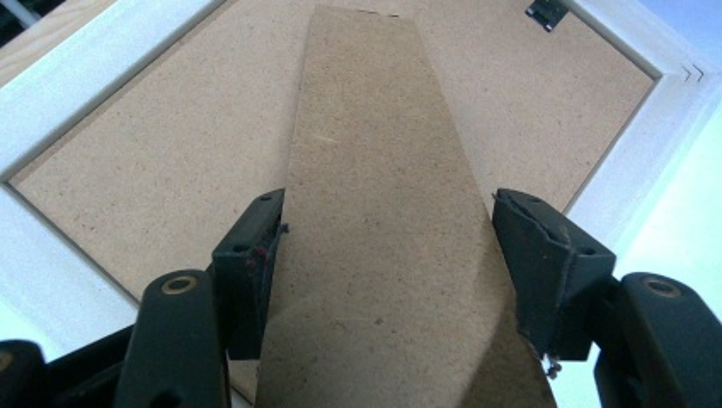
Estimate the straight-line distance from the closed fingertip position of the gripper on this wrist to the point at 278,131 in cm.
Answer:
8.3

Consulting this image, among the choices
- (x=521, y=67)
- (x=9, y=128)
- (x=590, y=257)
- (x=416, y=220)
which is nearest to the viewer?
(x=590, y=257)

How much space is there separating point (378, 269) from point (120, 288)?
10.4 cm

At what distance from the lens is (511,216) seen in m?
0.083

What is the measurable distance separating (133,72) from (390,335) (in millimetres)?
176

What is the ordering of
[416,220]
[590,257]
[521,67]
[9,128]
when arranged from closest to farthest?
[590,257] → [416,220] → [9,128] → [521,67]

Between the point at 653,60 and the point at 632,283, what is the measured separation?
0.191 meters

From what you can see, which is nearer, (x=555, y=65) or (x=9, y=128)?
(x=9, y=128)

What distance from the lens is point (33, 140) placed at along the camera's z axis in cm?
15.5

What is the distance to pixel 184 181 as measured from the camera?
15.6 centimetres

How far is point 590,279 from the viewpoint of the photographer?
0.067 meters

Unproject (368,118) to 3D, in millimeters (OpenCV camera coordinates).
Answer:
(2, -25, 105)

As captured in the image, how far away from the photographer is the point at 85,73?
166 millimetres

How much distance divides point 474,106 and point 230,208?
0.128 m

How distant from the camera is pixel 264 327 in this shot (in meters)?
0.071

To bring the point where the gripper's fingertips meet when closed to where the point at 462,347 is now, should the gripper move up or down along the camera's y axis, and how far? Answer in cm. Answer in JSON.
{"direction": "down", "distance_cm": 2.0}

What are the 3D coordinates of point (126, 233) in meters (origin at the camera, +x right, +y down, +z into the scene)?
(-0.093, 0.012, 0.146)

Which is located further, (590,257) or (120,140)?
(120,140)

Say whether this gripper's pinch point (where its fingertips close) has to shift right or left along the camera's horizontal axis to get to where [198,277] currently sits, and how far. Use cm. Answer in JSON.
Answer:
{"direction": "left", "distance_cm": 3.9}

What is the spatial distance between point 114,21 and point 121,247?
0.113 metres

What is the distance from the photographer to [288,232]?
8.3 cm

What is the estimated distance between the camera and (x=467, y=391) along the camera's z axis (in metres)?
0.064

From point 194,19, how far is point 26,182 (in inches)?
4.15

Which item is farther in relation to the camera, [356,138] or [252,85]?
[252,85]

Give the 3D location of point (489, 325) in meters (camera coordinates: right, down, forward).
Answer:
(0.026, 0.024, 0.074)

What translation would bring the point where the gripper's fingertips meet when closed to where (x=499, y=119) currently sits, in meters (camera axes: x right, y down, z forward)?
(0.060, -0.050, 0.071)

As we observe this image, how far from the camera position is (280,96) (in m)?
0.175
